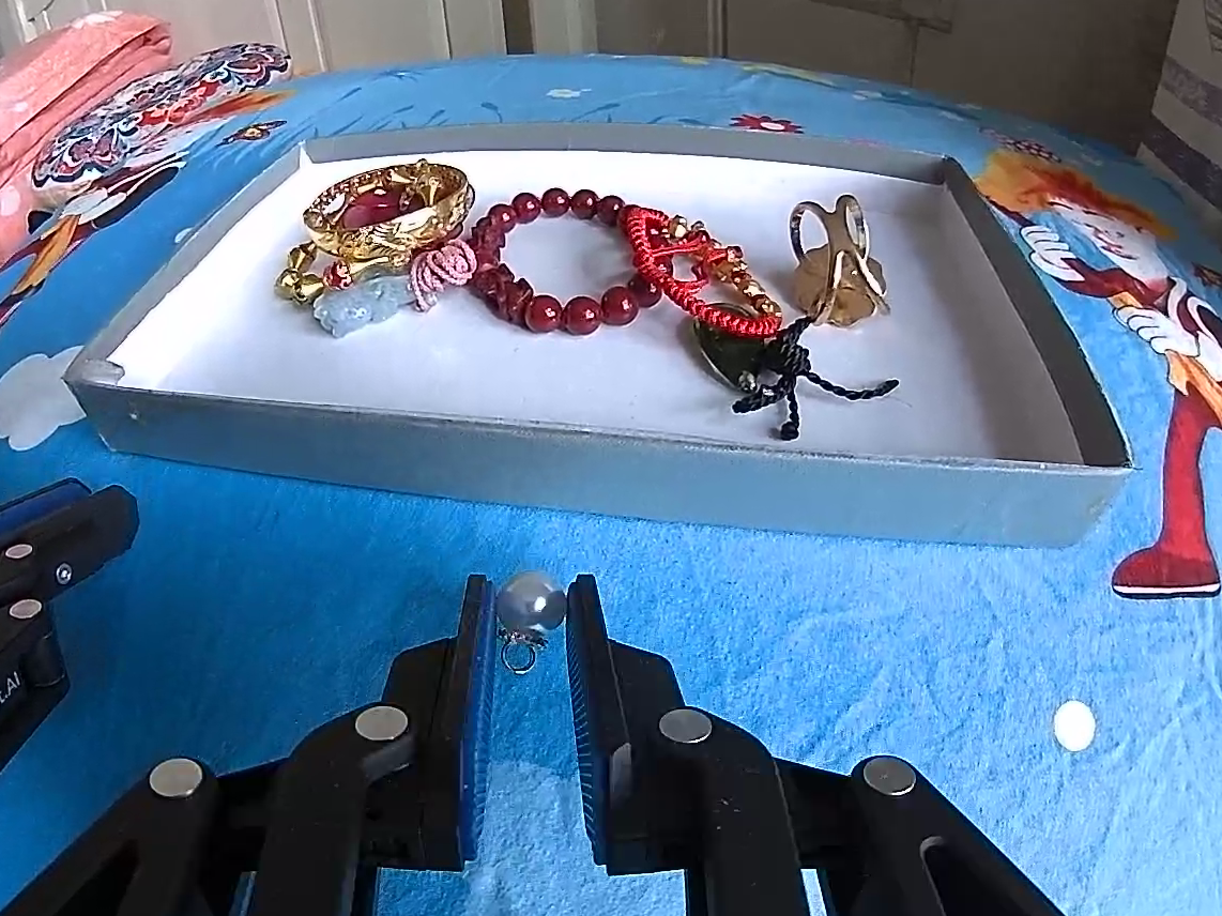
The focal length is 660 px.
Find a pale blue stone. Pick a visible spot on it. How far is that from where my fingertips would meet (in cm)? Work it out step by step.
Where the fingertips would meet: pixel (530, 620), depth: about 12.9 cm
Pale blue stone: pixel (368, 302), depth: about 20.9 cm
Ahead = object depth - fingertip depth = 20.9 - 12.9 = 8.0 cm
Right of the fingertips: about -5.2 cm
Down from the fingertips: about -8.1 cm
Straight-line distance = sqrt(ahead^2 + right^2 + down^2) = sqrt(8.0^2 + (-5.2)^2 + (-8.1)^2) = 12.5 cm
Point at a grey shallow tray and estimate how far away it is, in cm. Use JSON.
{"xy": [249, 418], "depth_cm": 15.5}
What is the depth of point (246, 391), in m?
0.201
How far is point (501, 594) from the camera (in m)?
0.120
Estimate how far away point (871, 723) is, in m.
0.112
